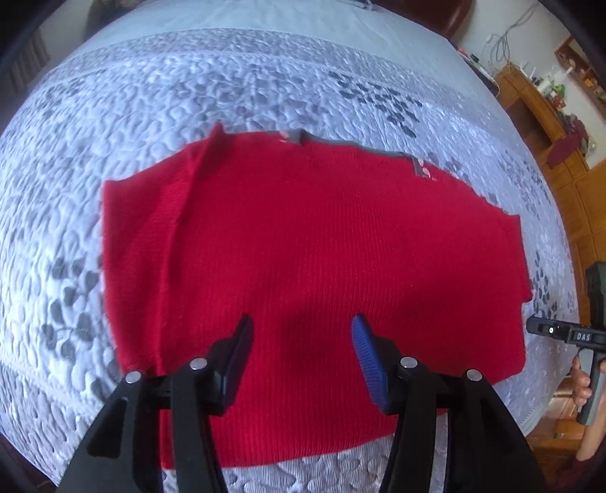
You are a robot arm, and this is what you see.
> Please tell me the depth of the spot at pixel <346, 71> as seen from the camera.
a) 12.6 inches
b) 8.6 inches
a
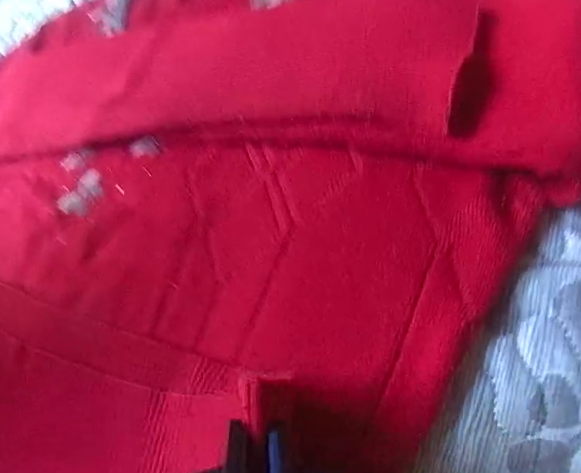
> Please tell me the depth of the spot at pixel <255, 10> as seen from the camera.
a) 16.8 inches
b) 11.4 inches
b
